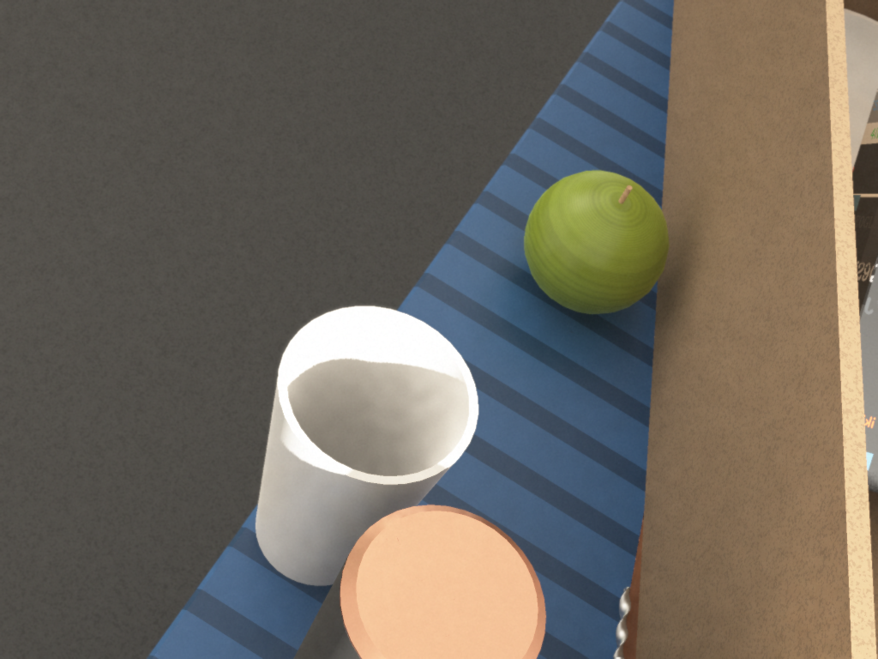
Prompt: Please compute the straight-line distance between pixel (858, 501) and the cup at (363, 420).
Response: 0.19m

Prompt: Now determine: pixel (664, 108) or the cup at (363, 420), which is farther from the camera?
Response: pixel (664, 108)

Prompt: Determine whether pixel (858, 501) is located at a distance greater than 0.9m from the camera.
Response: no

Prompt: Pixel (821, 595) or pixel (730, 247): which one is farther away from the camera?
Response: pixel (730, 247)

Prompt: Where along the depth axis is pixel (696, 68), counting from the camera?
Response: 0.72m

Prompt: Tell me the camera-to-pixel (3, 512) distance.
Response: 1.45m

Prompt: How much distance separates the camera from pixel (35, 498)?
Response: 1.47m

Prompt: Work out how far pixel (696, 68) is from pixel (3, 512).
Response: 0.99m

